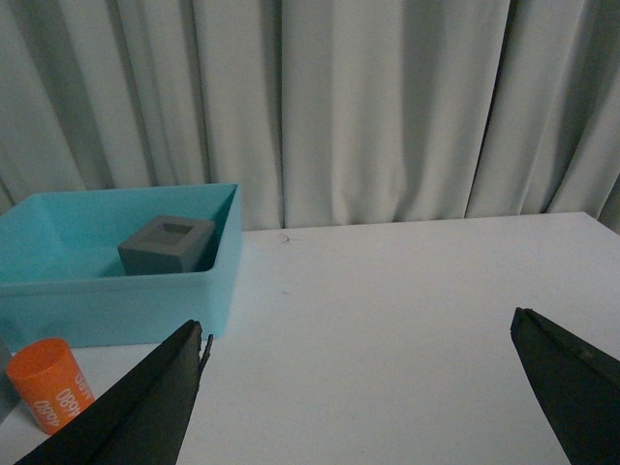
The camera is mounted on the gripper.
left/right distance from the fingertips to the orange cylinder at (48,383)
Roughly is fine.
9 in to the left or so.
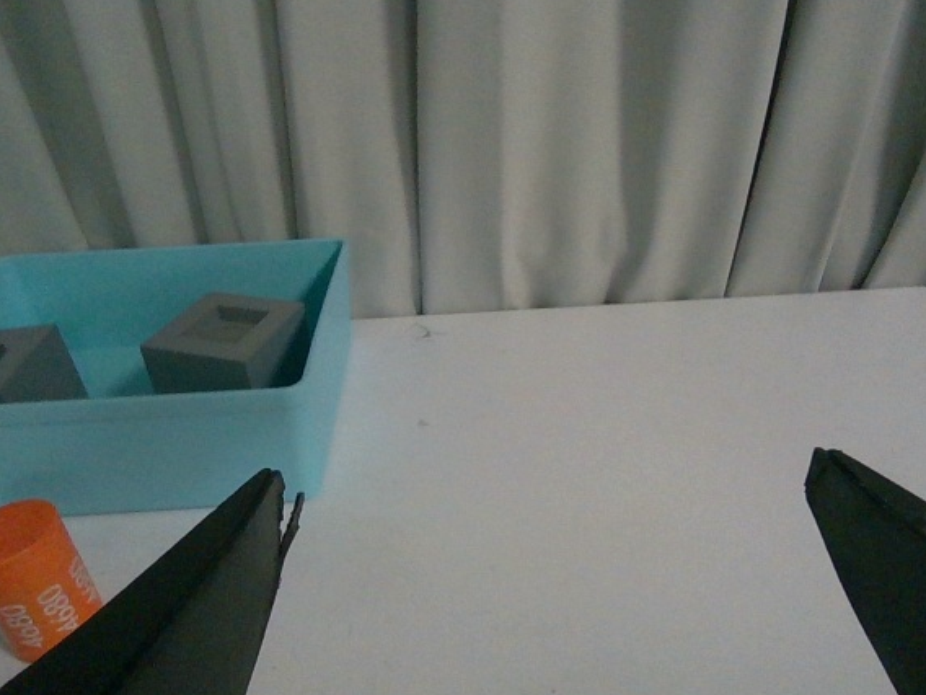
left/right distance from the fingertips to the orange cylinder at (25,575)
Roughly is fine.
9 in to the left or so.
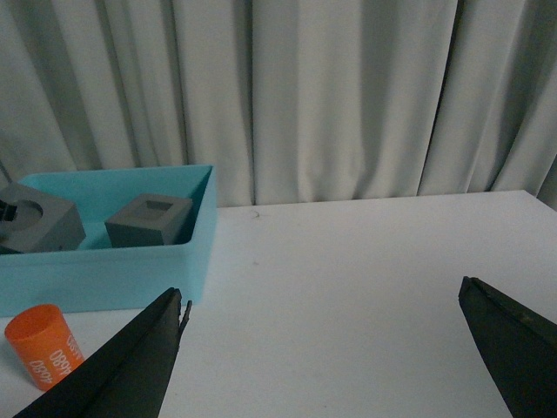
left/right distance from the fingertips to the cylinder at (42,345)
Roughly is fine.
9 in to the left or so.
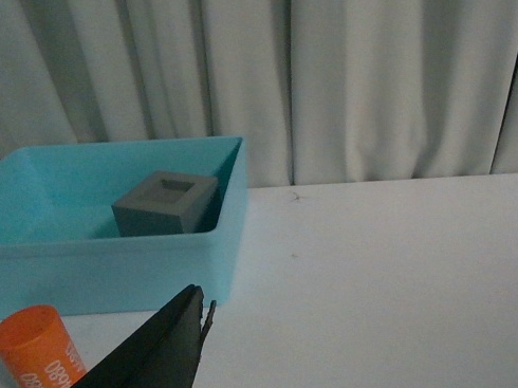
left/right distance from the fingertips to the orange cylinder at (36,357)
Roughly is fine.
9 in to the left or so.
